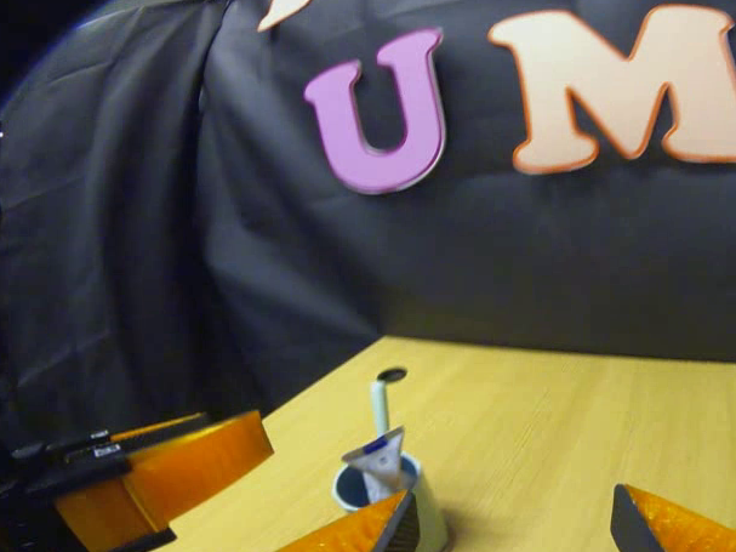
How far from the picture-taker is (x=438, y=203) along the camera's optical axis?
0.62 meters

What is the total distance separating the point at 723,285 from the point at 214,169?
0.96 m

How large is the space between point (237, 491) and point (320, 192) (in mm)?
579

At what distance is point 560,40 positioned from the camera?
0.41m

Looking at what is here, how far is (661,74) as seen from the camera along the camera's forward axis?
33.8 cm

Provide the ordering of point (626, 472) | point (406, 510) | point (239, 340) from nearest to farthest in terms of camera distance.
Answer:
point (406, 510) → point (626, 472) → point (239, 340)

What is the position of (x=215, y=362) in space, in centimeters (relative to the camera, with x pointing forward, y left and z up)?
(106.4, 46.7, -25.2)

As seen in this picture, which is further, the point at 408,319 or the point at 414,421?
the point at 408,319

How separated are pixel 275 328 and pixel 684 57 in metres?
0.98

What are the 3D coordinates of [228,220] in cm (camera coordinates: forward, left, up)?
(83.7, 32.4, 14.7)

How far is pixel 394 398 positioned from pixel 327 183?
451 mm

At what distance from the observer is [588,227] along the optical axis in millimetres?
468

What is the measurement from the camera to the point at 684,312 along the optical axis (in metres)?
0.40

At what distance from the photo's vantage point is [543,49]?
1.426 ft

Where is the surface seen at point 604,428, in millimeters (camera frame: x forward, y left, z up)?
(352, -263, -200)

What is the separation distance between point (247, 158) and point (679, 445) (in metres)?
0.90

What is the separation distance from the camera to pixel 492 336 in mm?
630

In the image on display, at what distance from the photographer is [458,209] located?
598 millimetres

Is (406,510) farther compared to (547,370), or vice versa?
(547,370)

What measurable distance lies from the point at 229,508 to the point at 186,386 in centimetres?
75.9

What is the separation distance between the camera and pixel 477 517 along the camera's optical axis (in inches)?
11.53

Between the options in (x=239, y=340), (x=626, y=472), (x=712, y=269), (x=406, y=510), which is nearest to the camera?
(x=406, y=510)

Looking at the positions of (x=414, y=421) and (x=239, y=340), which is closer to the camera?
(x=414, y=421)
